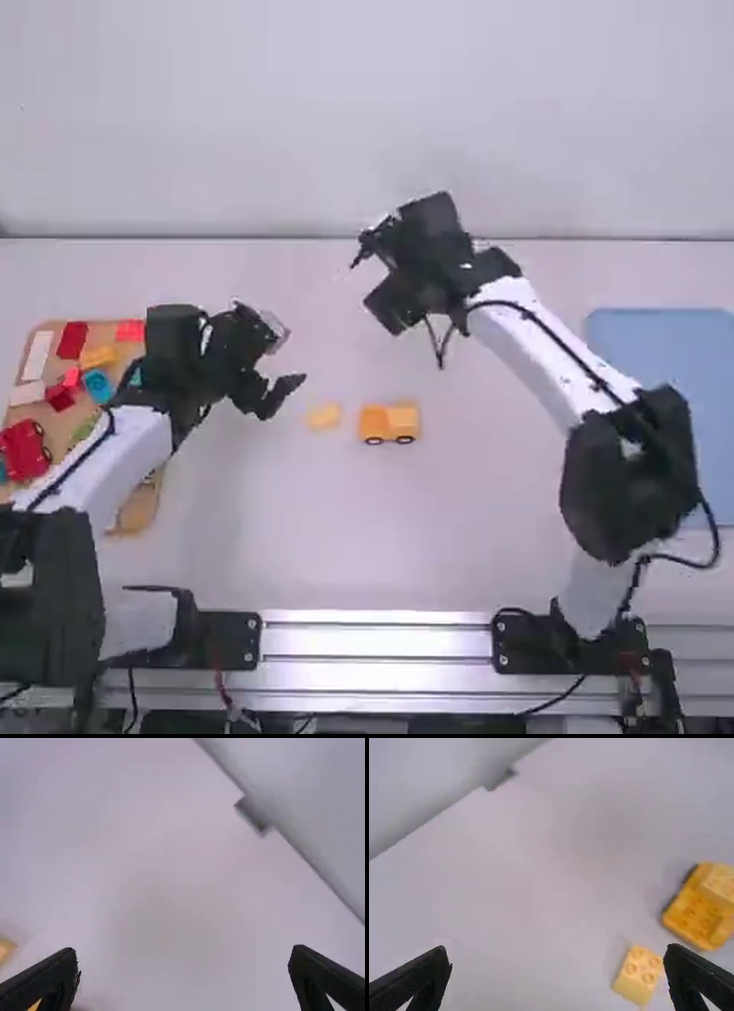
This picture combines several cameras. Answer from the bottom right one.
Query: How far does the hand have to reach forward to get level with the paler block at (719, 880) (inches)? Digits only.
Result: 5.0
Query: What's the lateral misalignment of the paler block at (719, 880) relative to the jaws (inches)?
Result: right 6.4
